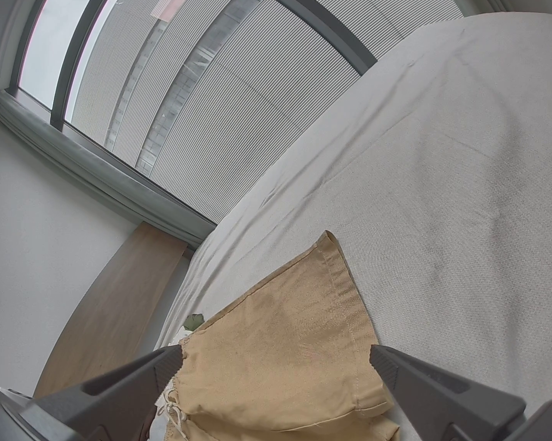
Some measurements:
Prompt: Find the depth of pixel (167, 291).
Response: ~114.6 centimetres

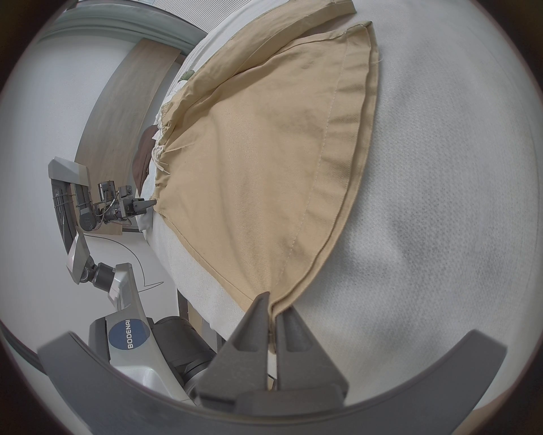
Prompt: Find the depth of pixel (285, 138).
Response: ~10.0 centimetres

